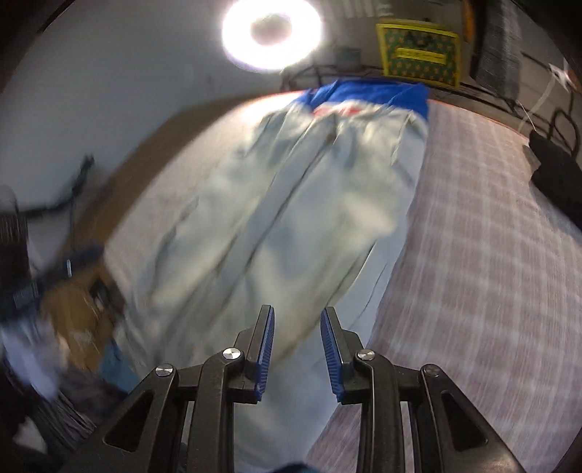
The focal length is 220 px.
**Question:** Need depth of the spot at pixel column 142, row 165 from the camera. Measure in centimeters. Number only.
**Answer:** 147.0

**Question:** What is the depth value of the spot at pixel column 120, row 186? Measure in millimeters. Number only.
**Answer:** 1439

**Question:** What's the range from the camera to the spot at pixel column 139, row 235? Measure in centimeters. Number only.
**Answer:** 38.5

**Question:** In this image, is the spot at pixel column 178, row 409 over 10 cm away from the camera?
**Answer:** nope

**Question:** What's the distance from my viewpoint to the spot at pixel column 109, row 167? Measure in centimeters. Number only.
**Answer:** 161.5

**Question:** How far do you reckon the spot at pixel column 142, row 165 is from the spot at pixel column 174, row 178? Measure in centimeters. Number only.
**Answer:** 151.0

